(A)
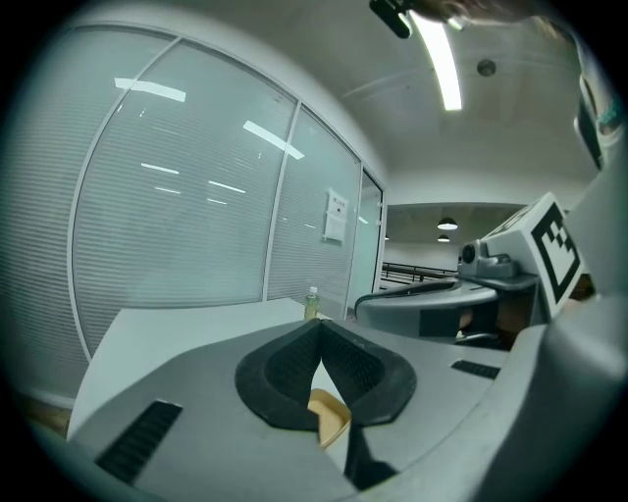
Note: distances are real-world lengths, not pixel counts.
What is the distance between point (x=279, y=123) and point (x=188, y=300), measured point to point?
51.1 inches
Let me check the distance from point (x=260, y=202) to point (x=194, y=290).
25.0 inches
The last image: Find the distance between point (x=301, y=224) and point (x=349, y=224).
28.6 inches
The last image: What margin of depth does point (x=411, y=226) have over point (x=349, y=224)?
88.8 inches
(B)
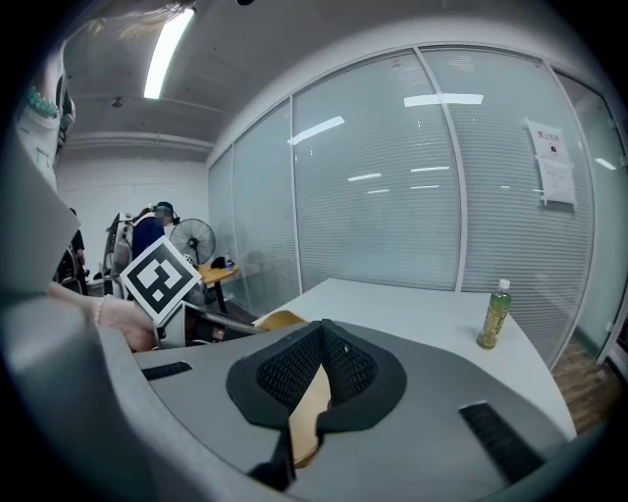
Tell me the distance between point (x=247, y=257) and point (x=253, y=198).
27.2 inches
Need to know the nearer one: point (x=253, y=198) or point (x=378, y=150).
Point (x=378, y=150)
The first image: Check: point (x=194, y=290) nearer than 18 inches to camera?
No
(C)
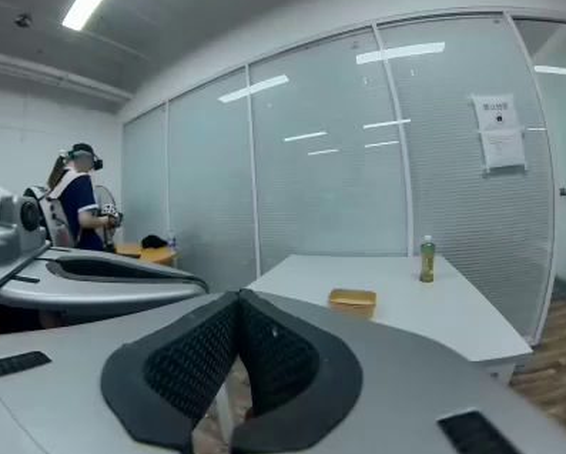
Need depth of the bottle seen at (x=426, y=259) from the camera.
37.3 inches
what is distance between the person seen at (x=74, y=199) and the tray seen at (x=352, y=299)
58.5 inches
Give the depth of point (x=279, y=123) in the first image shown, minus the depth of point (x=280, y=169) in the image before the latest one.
-11.5 inches
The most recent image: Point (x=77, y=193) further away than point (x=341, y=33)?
No
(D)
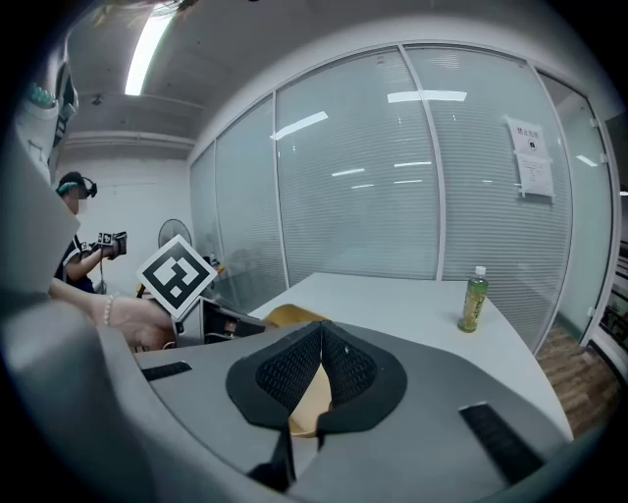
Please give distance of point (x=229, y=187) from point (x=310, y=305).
60.7 inches
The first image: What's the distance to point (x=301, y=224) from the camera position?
44.5 inches
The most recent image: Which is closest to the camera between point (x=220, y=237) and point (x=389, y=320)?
Point (x=389, y=320)
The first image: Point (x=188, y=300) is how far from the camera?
23.7 inches
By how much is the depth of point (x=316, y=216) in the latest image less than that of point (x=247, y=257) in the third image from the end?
25.7 inches
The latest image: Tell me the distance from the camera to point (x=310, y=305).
24.8 inches
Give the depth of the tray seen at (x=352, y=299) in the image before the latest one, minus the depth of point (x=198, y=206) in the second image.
-53.7 inches
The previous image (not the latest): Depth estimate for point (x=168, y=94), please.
75.7 inches
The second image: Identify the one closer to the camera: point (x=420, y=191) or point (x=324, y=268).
Point (x=420, y=191)
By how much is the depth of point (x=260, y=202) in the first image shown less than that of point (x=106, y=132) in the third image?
51.7 inches
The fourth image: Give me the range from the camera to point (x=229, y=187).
56.0 inches
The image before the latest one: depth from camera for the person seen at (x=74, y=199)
34.0 inches
